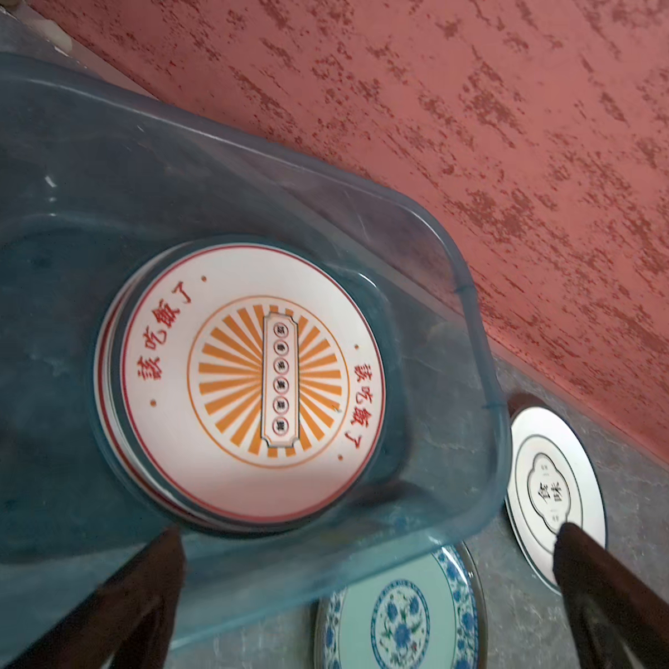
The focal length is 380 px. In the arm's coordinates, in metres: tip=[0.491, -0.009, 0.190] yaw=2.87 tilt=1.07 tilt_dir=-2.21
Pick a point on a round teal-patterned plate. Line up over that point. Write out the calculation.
Round teal-patterned plate: at (405, 619)
Where the gripper would land: (200, 550)
Gap right in the image: about 0.153 m
Gap up in the image: about -0.043 m
Image right, in the arm's axes = (cos(yaw), sin(yaw)) = (cos(2.87), sin(2.87)) = (-0.963, 0.268)
Image up, in the arm's axes = (-sin(yaw), cos(yaw)) = (-0.268, -0.963)
Move = gap right * image right + gap up * image up = 0.153 * (-0.963, 0.268) + (-0.043) * (-0.268, -0.963) = (-0.136, 0.082) m
Target = tip + move = (0.491, -0.009) + (-0.136, 0.082) = (0.355, 0.073) m
Length of the move = sqrt((-0.136)^2 + 0.082^2) = 0.159 m
Lined up before the move (within 0.02 m)? 0.159 >= 0.02, so no
